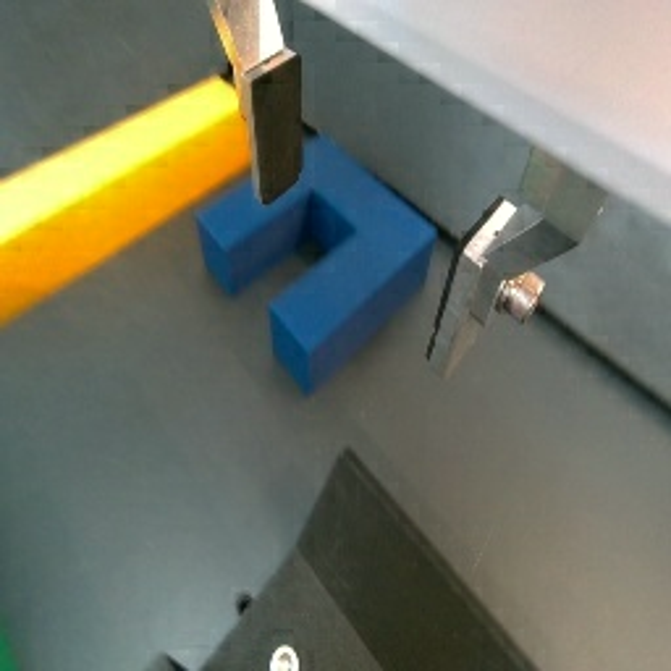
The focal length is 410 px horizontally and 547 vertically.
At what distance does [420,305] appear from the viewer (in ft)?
0.818

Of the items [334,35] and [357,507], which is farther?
[334,35]

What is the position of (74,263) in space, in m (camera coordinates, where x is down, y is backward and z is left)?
(-0.034, -0.244, 0.152)

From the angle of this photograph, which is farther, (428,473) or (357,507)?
(428,473)

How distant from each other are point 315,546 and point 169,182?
7.81 inches

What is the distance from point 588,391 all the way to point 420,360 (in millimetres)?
93

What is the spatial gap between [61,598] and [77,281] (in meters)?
0.140

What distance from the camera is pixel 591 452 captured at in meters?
0.206

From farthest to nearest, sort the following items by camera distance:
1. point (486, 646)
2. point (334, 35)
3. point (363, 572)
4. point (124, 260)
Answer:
point (334, 35)
point (124, 260)
point (363, 572)
point (486, 646)

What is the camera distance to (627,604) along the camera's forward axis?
17.3 centimetres

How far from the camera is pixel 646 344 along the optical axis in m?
0.218

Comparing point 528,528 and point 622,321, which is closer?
point 528,528

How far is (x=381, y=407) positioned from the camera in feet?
0.703

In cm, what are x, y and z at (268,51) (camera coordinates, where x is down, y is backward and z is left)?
(-6.8, -12.9, 1.9)

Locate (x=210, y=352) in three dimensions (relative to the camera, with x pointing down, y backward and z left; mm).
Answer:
(6, -226, 64)

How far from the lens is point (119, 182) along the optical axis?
24.3cm

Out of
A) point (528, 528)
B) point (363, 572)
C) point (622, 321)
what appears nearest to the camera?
point (363, 572)

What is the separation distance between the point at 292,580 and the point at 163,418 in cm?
9.0

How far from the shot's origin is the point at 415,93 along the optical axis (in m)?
0.284

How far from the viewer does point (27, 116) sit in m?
0.281

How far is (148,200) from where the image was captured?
26.1cm

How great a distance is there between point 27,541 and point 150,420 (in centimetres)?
6.1

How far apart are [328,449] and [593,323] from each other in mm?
160
